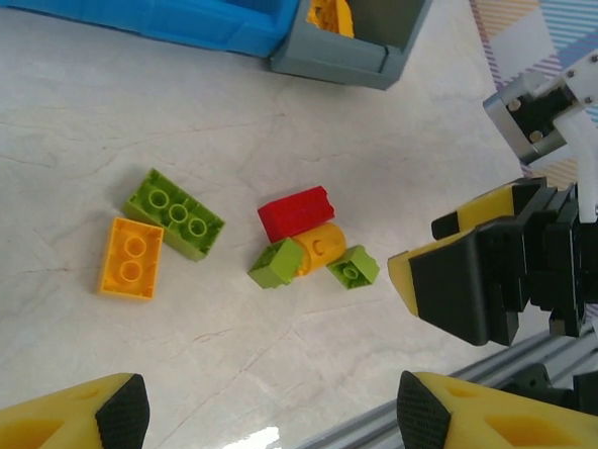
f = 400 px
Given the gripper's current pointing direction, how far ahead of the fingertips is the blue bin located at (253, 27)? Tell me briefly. Still 281 mm.
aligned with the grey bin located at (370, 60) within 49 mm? no
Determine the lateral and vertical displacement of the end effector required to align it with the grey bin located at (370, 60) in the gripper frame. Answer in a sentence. The in-plane displacement from the gripper axis to the grey bin located at (370, 60) amounts to 99 mm to the right and 65 mm up.
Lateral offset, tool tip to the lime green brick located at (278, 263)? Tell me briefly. 7 mm to the right, more or less.
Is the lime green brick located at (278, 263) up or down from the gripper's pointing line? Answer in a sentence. In the tool frame, the vertical direction toward the lime green brick located at (278, 263) is down.
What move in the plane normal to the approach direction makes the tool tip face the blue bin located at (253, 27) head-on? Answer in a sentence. Adjust 12 mm to the left and 89 mm up.
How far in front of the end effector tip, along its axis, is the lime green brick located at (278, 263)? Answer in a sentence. I'd say 189 mm.
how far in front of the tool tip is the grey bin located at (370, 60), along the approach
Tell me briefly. About 354 mm.
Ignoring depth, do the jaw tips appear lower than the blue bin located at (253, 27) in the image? Yes.
